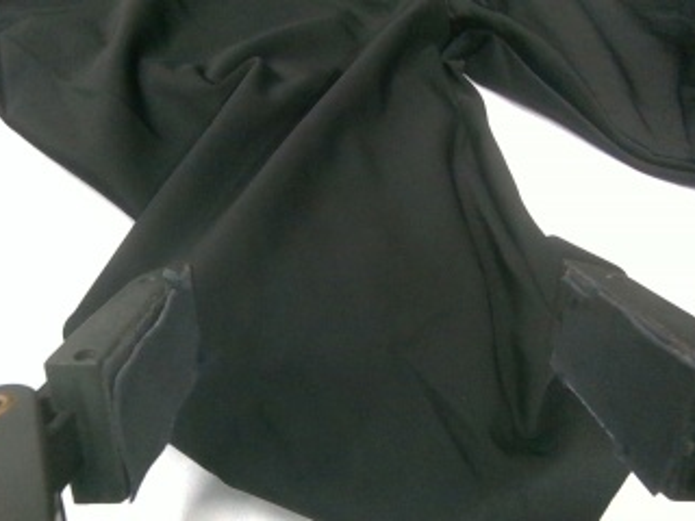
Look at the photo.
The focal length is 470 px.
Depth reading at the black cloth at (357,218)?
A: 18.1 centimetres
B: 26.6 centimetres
A

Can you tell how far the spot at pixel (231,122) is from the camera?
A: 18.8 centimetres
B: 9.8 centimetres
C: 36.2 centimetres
A

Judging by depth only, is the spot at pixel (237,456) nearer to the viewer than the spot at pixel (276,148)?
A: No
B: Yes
B

